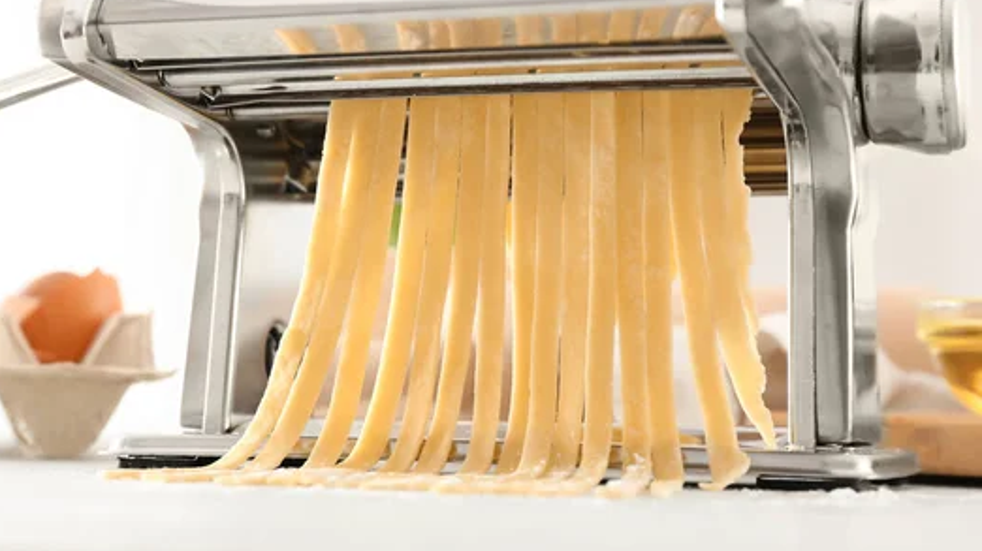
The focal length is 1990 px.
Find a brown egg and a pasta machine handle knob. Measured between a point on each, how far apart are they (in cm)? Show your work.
Brown egg: at (66, 313), depth ≈ 66.0 cm
Pasta machine handle knob: at (915, 66), depth ≈ 52.0 cm
Offset across the image ≈ 25.7 cm
Depth offset = 66.0 - 52.0 = 14.0 cm
Straight-line distance = √(offset across the image² + depth offset²) = √(25.7² + 14.0²) = 29.3 cm
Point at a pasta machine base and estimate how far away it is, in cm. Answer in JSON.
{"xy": [696, 459], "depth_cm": 53.5}
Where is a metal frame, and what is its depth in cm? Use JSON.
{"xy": [809, 168], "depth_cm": 54.4}
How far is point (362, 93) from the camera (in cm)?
59.1
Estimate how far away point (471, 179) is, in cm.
57.9
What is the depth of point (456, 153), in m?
0.58
